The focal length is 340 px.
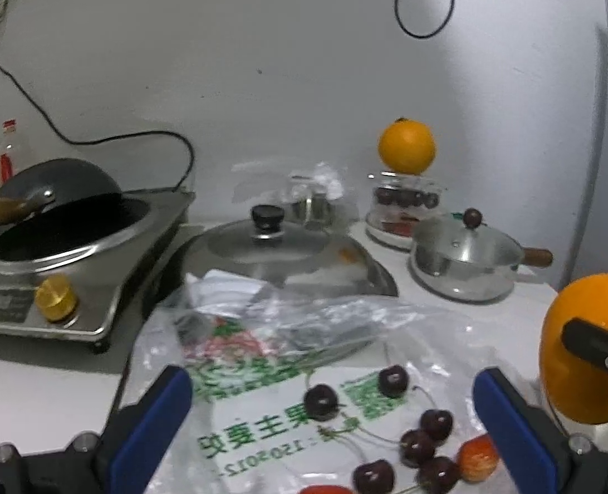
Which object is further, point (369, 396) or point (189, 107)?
point (189, 107)

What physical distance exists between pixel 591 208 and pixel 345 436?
61.3 cm

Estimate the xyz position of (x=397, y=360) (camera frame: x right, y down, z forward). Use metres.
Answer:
(0.082, 0.100, 0.282)

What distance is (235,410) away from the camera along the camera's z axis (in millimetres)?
252

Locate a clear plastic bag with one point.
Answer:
[276,416]

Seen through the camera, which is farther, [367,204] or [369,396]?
[367,204]

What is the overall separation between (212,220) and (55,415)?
0.51 metres

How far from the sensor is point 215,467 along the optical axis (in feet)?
0.65

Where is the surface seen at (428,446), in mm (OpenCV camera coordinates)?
(84, 135, 193)

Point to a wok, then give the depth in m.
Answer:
(70, 216), 0.408 m

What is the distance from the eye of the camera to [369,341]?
31.4 cm

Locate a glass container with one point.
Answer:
(405,199)

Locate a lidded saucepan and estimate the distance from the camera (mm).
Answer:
(466, 260), 377 mm

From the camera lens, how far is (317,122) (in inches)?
24.63

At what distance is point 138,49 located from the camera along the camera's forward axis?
0.54 meters

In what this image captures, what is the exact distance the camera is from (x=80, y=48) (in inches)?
20.52

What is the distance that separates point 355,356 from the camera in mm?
312

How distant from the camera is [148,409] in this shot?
0.08m

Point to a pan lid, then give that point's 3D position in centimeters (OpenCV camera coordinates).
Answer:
(276, 244), at (-3.1, -0.3, 39.4)

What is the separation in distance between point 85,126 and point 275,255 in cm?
55.5

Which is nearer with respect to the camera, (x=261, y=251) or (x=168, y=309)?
(x=168, y=309)

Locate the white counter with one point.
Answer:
(26, 394)

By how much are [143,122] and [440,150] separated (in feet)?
1.98
